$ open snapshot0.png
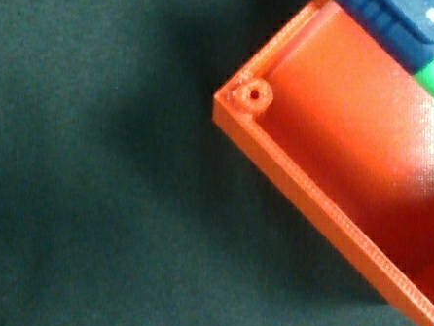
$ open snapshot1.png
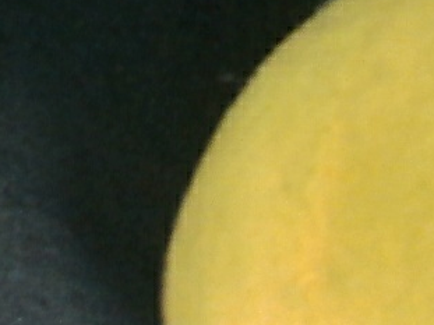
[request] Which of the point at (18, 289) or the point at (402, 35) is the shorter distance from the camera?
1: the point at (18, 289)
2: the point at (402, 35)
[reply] 2
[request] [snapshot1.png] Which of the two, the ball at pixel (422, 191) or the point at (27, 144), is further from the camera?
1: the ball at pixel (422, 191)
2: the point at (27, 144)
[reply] 2
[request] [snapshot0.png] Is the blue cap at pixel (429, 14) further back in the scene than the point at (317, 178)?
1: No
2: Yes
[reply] 1
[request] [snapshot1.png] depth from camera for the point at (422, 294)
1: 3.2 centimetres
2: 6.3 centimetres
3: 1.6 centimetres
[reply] 2
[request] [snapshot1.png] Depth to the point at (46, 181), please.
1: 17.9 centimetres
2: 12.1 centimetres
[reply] 2
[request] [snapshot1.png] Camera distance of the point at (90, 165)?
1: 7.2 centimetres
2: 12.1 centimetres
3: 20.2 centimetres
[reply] 2
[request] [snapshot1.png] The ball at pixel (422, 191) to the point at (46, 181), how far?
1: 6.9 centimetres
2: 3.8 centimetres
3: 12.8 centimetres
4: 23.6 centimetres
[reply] 1
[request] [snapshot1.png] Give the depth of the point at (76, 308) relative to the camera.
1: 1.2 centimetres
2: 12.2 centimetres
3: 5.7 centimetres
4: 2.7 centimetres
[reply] 2
